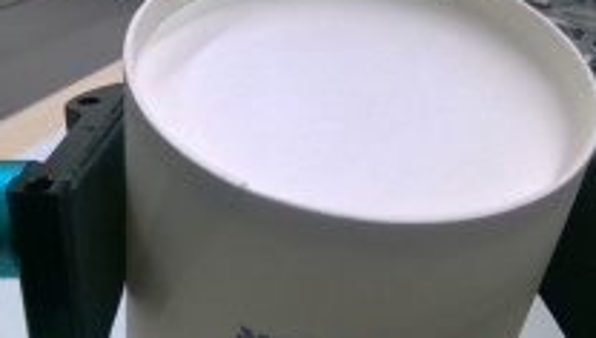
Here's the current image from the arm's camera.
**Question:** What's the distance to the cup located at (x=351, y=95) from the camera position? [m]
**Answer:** 0.084

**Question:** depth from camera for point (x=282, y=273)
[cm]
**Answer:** 7.0

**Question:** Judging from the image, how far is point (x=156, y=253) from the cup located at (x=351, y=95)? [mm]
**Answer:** 33

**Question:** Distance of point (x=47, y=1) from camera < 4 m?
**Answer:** Yes.

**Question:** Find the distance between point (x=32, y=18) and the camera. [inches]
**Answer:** 84.9

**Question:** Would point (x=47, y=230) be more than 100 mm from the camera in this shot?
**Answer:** No.

